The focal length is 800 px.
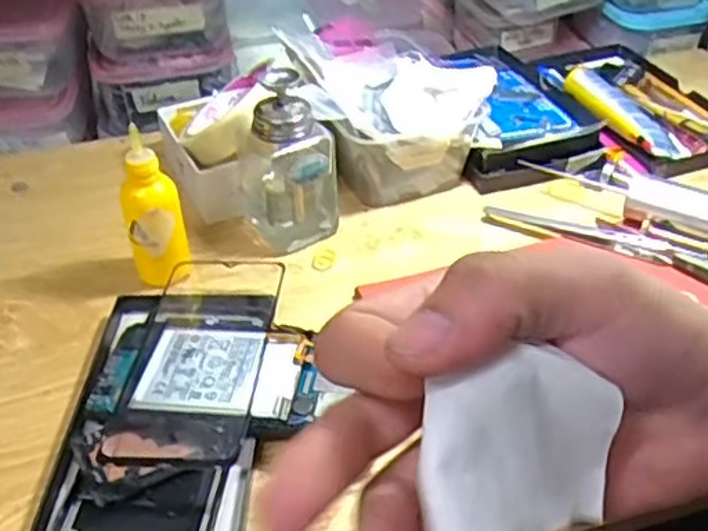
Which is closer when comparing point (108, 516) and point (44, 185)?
point (108, 516)

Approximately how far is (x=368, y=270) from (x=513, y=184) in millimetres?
149

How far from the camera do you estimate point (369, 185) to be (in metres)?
0.60

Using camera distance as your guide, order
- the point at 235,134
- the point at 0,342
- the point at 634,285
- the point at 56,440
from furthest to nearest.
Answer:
the point at 235,134 → the point at 0,342 → the point at 56,440 → the point at 634,285

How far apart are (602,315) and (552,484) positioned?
0.157 feet

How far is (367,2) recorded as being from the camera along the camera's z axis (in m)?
1.06

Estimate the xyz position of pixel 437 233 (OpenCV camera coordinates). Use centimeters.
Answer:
(6.0, -2.3, 57.2)

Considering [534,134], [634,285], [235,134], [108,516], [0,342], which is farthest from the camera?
[534,134]

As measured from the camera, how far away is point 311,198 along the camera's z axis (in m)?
0.57

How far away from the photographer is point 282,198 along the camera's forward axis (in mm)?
556

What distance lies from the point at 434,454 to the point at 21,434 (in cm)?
32.1

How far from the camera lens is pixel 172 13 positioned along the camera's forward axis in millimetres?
715

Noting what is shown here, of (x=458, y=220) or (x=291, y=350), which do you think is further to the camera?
(x=458, y=220)

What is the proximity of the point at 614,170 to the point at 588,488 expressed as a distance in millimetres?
434

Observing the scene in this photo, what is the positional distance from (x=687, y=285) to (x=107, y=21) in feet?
1.76

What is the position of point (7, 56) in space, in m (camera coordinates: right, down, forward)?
(-0.300, -0.182, 0.705)

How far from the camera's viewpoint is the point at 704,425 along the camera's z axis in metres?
0.23

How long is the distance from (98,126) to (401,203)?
14.02 inches

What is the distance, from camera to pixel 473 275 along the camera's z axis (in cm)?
19.2

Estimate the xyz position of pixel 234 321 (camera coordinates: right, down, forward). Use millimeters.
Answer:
(-73, 34, 490)

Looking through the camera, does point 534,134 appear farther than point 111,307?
Yes

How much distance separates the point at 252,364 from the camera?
0.45 meters

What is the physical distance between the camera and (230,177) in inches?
22.40
